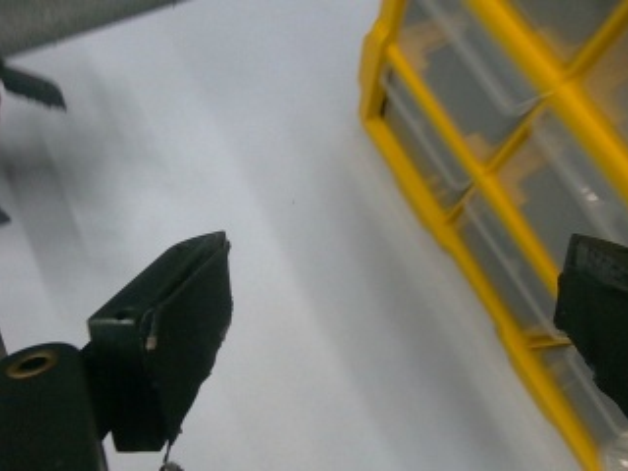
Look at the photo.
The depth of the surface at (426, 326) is 0.361 meters.
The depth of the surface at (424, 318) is 0.363 meters.
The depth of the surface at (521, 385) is 0.344 meters.
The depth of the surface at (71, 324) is 0.369 meters.
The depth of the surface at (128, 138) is 0.422 meters.
